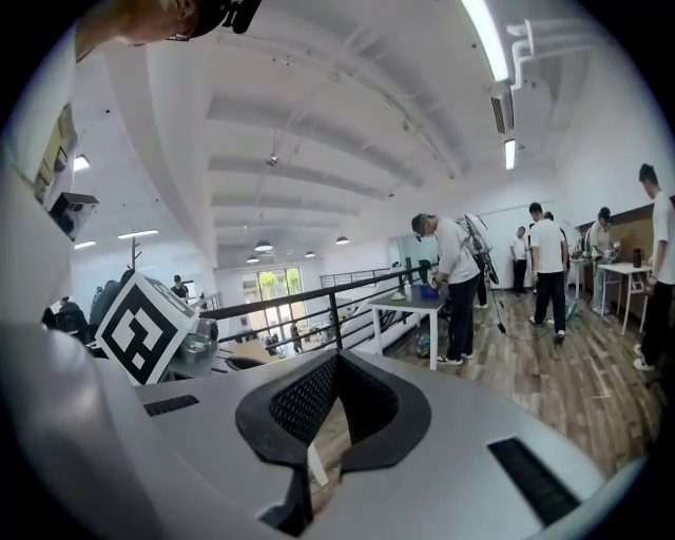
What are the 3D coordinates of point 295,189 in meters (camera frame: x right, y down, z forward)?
(-1.132, -2.172, 3.826)

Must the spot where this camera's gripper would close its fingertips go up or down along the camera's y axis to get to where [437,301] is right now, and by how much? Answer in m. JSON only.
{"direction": "down", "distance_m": 0.236}

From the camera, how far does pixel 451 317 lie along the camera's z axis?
4.344 feet

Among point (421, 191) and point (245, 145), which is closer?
point (245, 145)

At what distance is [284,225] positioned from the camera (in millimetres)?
5215

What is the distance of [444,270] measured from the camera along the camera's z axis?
49.34 inches

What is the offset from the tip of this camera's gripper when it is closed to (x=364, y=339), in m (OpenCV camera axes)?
(0.326, 0.791, 1.780)

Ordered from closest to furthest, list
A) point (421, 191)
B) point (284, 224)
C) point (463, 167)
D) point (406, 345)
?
1. point (406, 345)
2. point (463, 167)
3. point (421, 191)
4. point (284, 224)

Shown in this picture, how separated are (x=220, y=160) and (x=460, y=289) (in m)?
4.08

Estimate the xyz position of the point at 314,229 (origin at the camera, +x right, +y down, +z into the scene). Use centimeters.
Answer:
(-88.7, -156.5, 570.4)

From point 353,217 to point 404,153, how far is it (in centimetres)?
331.0

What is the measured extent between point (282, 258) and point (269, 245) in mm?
1521

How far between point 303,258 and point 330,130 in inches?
160.71

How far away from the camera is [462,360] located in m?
1.32

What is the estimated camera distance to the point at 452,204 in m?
3.67

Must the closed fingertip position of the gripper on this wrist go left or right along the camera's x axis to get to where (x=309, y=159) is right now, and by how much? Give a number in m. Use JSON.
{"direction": "left", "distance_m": 0.603}

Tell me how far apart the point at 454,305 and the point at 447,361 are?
0.65 metres

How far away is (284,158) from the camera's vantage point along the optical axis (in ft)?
8.64

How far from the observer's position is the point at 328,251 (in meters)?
5.66

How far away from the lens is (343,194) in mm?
4532

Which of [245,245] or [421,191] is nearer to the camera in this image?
[421,191]

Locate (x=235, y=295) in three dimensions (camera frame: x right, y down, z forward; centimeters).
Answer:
(-390.8, 91.3, 537.0)

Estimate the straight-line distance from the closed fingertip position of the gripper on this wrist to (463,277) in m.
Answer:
1.53

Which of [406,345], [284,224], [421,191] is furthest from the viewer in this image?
[284,224]

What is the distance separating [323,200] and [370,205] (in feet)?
6.33

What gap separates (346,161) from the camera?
10.203 ft

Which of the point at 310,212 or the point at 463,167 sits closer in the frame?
the point at 463,167
